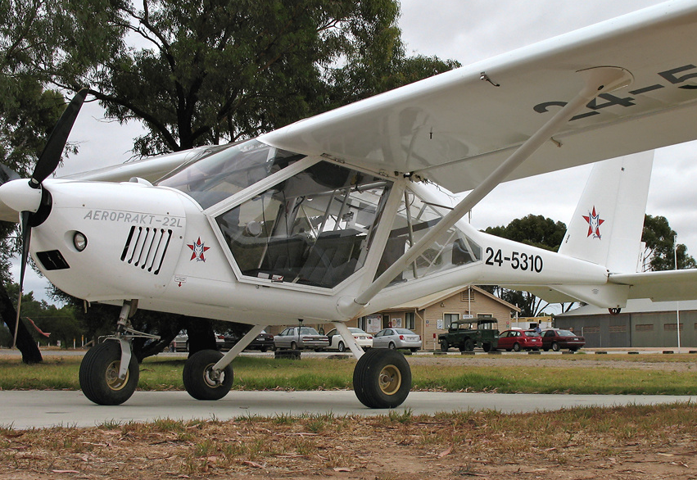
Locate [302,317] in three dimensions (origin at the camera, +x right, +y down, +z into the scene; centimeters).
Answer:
(-53, 89, 798)

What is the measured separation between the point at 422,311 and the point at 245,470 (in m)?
50.3

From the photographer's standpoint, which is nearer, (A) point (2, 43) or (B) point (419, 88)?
(B) point (419, 88)

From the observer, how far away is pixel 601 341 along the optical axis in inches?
2317

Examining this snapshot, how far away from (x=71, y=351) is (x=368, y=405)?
125 feet

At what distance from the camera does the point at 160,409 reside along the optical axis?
6705mm

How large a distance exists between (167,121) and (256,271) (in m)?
13.5

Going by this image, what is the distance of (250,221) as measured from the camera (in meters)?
7.37

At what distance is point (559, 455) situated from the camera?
3.97 meters

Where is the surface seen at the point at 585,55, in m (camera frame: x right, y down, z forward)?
(2.00, -1.56, 5.80)

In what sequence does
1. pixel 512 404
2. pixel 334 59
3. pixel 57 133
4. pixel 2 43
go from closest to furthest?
pixel 57 133
pixel 512 404
pixel 2 43
pixel 334 59

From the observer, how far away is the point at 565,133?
7.90m

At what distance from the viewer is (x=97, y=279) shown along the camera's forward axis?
6448mm

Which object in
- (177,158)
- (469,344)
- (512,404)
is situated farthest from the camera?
(469,344)

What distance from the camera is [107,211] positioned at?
6.45 m

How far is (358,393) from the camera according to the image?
722 cm

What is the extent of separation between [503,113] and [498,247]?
120 inches

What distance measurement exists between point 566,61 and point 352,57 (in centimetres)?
1360

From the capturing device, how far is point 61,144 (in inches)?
260

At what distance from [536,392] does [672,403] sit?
2.85m

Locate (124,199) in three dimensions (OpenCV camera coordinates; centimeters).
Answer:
(-211, -38, 658)

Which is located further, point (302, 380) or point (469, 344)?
point (469, 344)

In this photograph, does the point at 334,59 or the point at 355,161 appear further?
the point at 334,59
